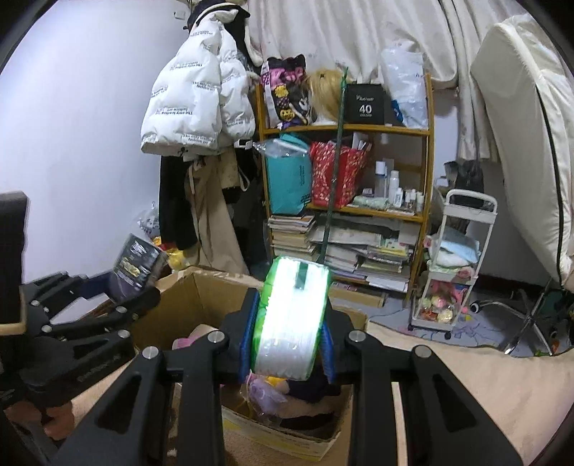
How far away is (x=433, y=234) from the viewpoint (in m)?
0.71

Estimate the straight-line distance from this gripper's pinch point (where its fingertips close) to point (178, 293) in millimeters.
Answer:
217

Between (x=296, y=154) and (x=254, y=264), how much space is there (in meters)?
0.65

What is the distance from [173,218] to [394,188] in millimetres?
982

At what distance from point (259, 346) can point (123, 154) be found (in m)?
1.22

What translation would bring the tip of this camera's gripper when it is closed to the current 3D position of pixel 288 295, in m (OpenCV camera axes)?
(0.000, -0.011, -0.034)

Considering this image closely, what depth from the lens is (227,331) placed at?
84 millimetres

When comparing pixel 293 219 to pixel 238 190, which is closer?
pixel 293 219

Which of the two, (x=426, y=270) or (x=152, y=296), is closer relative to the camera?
(x=152, y=296)

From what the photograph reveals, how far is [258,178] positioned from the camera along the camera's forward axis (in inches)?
43.94

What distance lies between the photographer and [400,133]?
0.70m

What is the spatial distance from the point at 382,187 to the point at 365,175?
115 millimetres

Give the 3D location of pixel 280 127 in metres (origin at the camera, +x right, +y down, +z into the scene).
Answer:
(-0.024, -0.454, 0.834)

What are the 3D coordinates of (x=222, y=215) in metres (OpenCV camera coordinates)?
(-0.301, -0.103, 1.011)

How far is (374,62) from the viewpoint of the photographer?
0.64 meters

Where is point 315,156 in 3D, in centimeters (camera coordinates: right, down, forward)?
(11.7, -32.1, 83.1)

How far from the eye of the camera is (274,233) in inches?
40.19

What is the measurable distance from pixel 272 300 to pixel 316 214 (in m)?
0.90

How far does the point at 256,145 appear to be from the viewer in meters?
0.82

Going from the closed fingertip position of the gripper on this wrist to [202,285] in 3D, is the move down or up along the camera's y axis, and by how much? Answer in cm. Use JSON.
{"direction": "down", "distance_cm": 3.3}

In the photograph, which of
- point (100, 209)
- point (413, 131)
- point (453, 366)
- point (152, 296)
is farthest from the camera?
point (100, 209)

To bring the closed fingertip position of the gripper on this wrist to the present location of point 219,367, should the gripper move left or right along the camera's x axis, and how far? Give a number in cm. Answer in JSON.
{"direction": "left", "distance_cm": 2.5}

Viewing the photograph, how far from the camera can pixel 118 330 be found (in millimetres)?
98

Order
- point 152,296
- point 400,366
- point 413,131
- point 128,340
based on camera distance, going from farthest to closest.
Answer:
point 413,131 → point 152,296 → point 128,340 → point 400,366

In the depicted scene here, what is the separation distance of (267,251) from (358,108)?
79.2cm

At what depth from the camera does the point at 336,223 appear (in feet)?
3.16

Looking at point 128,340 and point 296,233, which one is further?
point 296,233
